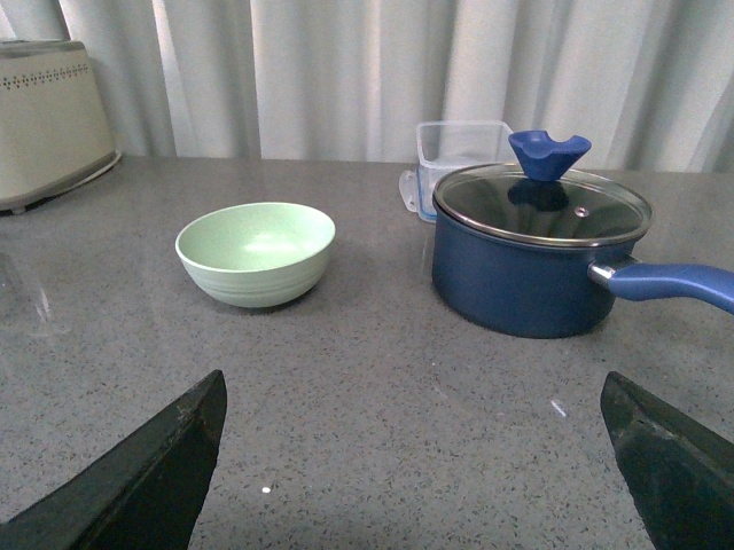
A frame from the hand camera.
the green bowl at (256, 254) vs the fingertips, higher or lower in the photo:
higher
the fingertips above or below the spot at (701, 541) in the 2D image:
above
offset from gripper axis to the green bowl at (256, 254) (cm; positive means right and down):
(-11.9, 13.5)
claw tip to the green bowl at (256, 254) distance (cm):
37.4
